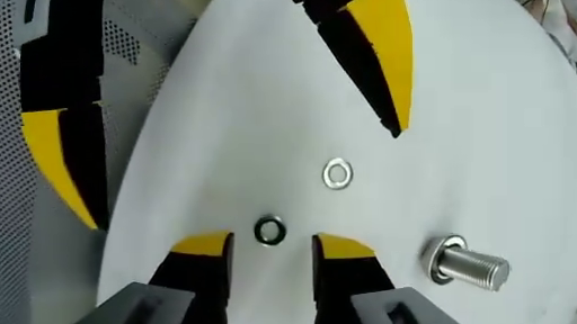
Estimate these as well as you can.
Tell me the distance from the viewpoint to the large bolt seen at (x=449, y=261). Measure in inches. 4 in.
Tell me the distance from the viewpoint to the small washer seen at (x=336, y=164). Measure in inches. 6 in.
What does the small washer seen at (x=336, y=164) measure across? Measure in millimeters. 19 mm.
